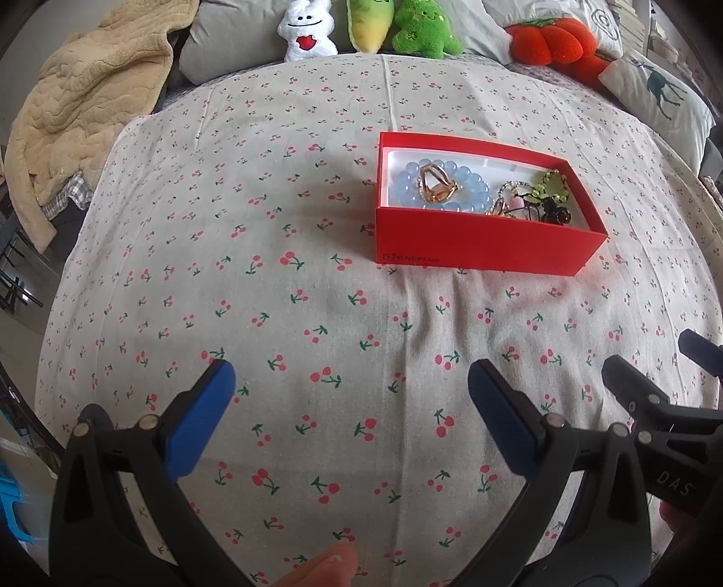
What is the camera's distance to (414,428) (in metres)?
0.137

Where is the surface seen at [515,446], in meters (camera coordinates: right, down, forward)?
(0.052, 0.051, 0.064)

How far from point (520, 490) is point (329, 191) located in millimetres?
267

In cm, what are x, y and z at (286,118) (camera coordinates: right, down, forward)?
(-8.4, -22.3, 31.9)

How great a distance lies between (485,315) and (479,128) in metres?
0.250

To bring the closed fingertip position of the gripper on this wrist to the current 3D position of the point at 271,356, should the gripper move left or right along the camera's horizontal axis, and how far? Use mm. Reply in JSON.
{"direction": "left", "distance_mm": 49}

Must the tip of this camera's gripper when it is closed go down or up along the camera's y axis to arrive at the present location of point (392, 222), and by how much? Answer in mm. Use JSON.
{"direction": "up", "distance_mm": 72}

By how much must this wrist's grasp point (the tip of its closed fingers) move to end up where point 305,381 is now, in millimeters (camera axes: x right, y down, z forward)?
(-26, 24, 28)

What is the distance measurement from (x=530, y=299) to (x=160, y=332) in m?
0.284

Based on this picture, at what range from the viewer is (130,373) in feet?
0.549

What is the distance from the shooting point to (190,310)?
0.188 meters

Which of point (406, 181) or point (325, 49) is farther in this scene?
point (325, 49)

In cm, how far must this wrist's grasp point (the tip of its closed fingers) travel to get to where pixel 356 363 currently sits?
3.4

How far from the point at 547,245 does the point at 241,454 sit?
0.240m

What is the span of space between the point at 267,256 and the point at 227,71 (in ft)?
2.198

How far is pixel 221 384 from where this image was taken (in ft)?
0.303

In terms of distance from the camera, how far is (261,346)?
0.170 m

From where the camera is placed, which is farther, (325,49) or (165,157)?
(325,49)

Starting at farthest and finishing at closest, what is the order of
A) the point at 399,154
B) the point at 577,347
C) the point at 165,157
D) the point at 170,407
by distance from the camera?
the point at 165,157, the point at 399,154, the point at 577,347, the point at 170,407

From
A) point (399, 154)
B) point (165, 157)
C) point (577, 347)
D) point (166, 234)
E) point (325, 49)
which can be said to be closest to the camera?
point (577, 347)

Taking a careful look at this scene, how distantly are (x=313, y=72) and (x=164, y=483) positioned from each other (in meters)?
0.474

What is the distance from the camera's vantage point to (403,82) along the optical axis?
318 millimetres

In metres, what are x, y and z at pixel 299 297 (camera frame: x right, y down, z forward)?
(-0.033, 0.009, 0.184)

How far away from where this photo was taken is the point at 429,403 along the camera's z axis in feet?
0.477

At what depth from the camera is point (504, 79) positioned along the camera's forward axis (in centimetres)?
31.0

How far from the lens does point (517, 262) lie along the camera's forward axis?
0.176 m

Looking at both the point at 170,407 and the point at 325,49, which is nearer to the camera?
the point at 170,407
